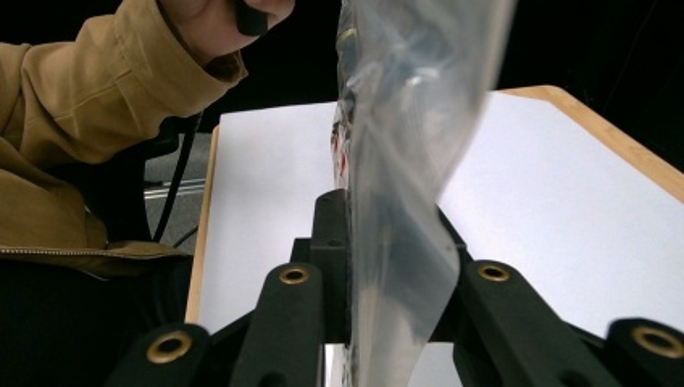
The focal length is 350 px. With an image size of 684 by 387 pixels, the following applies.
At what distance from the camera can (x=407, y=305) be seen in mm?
73

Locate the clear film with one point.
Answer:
[412,121]

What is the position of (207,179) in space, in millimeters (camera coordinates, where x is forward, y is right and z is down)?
(435, -167, -17)

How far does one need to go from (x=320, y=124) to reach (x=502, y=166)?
0.247 m

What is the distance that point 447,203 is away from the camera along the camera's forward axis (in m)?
0.382

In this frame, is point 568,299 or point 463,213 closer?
point 568,299

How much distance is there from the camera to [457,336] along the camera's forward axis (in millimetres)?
78

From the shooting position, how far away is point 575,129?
0.485 m

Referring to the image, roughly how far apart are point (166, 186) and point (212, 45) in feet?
4.282

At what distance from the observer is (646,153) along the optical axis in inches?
18.41

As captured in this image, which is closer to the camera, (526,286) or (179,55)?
(526,286)

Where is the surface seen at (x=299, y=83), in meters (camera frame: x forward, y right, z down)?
(1.126, -0.136, -0.355)

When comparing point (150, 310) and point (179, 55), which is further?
point (150, 310)

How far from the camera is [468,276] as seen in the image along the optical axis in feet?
0.236

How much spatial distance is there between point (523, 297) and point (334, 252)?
3.9cm

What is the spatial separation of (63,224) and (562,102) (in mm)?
707

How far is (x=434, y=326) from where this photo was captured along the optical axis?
75mm

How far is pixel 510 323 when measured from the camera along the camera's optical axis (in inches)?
2.25
